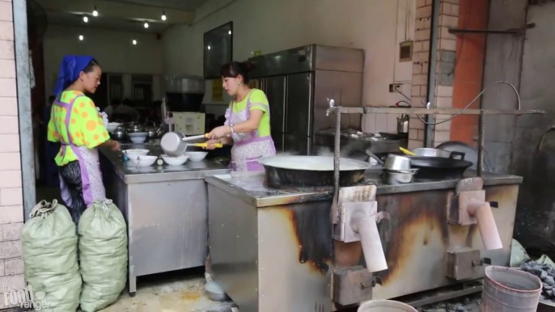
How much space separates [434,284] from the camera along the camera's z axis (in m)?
2.41

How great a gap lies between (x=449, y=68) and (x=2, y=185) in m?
3.54

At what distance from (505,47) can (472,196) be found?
1940 millimetres

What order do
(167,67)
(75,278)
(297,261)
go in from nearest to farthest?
(297,261)
(75,278)
(167,67)

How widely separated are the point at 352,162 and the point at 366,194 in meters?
0.41

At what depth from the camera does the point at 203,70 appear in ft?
28.9

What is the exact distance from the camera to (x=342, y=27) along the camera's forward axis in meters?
4.62

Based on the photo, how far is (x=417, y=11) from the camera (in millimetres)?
3615

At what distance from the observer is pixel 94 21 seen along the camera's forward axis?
10094 mm

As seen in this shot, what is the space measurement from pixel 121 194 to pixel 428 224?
2.02 m

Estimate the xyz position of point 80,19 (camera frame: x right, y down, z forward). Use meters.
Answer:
(-4.89, -3.38, 9.95)

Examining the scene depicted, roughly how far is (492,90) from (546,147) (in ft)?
2.38

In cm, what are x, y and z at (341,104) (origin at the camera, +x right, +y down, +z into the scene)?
(68, -55, 430)

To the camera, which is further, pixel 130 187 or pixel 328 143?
pixel 328 143

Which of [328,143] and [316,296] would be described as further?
[328,143]

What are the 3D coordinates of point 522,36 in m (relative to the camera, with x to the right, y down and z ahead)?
(2.09, -1.02, 3.42)

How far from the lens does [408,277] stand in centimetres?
230

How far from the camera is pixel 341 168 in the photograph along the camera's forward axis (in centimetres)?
207

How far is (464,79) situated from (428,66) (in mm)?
443

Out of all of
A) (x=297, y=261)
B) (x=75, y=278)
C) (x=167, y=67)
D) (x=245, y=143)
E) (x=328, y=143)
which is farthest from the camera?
(x=167, y=67)

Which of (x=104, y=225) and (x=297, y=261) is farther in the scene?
(x=104, y=225)

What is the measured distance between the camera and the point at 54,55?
34.7 ft

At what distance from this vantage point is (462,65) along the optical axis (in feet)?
12.0
